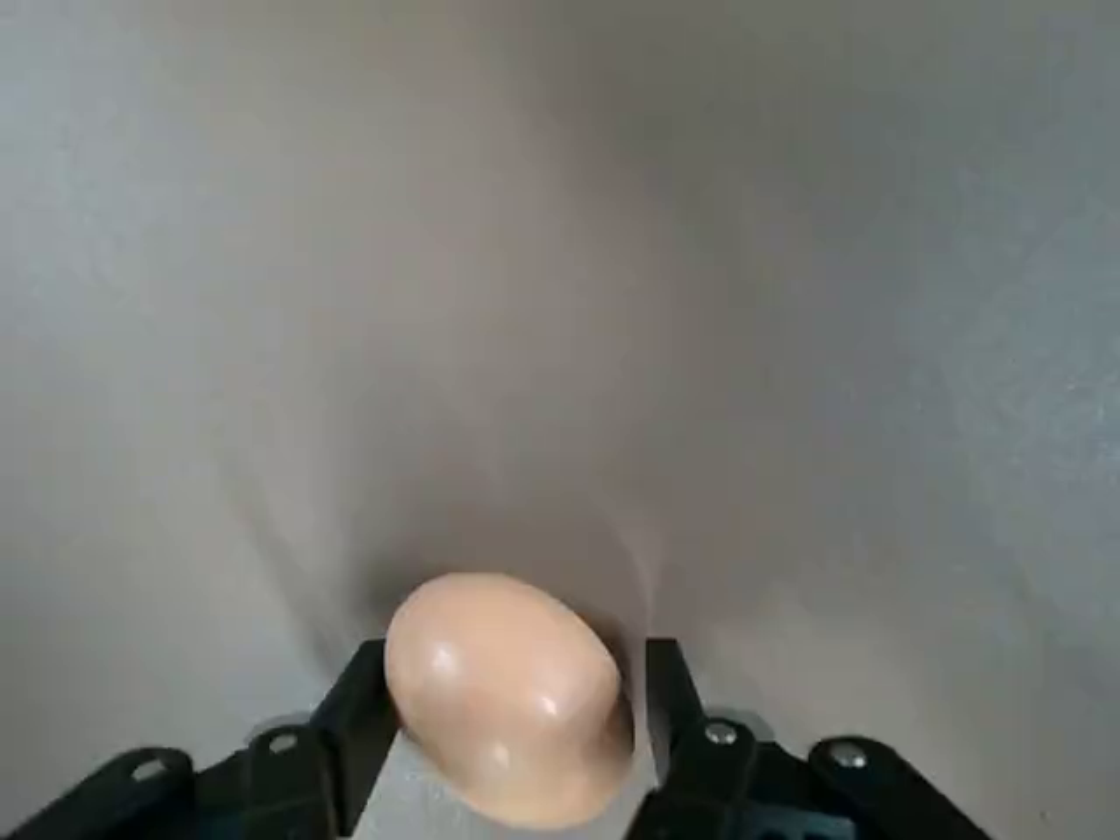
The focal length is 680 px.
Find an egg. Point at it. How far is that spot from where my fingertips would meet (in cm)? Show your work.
Where the fingertips would meet: at (525, 660), depth ≈ 15.6 cm
Egg: at (508, 692), depth ≈ 13.2 cm
Forward = object depth - fingertip depth = 13.2 - 15.6 = -2.4 cm
Right of the fingertips ≈ -0.2 cm
Down from the fingertips ≈ -0.2 cm
Total distance = sqrt(forward^2 + right^2 + down^2) = sqrt((-2.4)^2 + (-0.2)^2 + (-0.2)^2) = 2.4 cm
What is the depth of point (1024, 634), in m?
0.16
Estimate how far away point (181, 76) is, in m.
0.17
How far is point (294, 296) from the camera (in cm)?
16.9
